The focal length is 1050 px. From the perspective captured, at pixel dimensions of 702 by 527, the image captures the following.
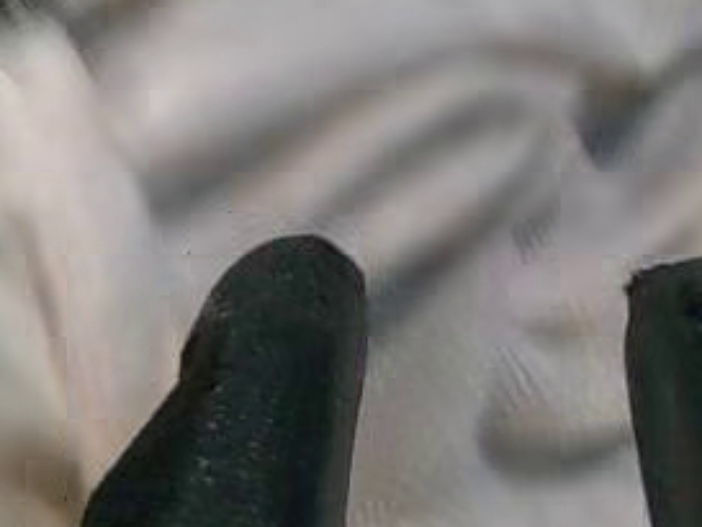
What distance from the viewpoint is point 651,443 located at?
3.47 inches

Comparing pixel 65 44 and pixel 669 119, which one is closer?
pixel 65 44

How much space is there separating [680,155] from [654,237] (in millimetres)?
24

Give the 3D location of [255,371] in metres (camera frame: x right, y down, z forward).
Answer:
(-0.007, 0.008, 0.074)

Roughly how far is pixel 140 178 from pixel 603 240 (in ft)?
0.334

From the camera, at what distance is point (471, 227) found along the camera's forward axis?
0.177 metres

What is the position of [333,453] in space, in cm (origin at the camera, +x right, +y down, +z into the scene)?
(-0.1, 1.3, 7.2)

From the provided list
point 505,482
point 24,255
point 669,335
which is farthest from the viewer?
point 505,482

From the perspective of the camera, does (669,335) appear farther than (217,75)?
No

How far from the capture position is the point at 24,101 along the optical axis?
138 mm

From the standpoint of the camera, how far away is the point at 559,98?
0.183 metres

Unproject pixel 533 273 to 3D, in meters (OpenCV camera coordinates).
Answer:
(0.035, 0.002, 0.197)

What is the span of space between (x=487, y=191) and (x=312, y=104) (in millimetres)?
38

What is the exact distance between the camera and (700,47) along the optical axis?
0.221 metres

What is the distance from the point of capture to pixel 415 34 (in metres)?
0.161

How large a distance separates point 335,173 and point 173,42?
0.100 ft

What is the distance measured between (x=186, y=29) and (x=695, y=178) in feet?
0.391

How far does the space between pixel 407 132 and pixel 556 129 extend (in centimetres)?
3.8

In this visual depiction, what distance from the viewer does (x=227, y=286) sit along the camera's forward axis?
89mm

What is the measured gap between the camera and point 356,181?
15.8 centimetres

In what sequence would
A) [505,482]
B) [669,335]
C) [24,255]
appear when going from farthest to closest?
[505,482] → [24,255] → [669,335]

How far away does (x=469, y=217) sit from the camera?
6.80 inches

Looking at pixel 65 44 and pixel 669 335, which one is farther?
pixel 65 44
